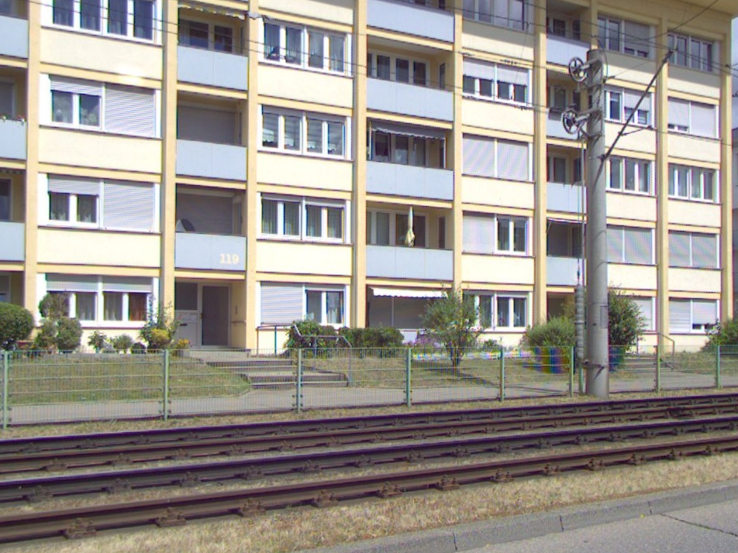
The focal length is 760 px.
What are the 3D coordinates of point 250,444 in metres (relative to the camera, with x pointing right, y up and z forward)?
(-1.60, -2.17, 10.07)

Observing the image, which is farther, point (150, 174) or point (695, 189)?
point (695, 189)

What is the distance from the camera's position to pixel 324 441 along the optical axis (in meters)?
10.4

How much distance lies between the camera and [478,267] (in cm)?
2727

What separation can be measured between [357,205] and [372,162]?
5.06 feet

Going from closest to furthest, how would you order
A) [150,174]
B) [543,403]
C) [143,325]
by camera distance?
[543,403]
[143,325]
[150,174]

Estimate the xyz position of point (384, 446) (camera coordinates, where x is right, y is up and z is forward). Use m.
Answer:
(0.18, -2.02, 9.38)

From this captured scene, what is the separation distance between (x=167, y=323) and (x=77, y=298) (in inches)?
119

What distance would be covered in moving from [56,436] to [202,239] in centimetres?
1258

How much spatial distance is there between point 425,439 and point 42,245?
14.4m

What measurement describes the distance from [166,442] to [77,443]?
1.64m

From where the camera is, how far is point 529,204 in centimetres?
2862

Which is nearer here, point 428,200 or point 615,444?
point 615,444

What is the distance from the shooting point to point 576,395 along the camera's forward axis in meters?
17.1

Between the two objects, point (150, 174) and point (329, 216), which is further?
point (329, 216)

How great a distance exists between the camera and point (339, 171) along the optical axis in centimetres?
2478

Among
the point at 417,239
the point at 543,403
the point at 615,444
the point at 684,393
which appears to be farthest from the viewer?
the point at 417,239

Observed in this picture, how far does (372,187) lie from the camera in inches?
989

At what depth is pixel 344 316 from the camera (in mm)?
24626

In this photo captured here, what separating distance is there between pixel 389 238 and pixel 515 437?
53.7 feet

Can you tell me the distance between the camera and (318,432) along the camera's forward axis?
10.6m

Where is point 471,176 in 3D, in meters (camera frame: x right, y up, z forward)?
(3.55, 3.36, 27.35)

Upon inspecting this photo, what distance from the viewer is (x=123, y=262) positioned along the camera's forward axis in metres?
21.2
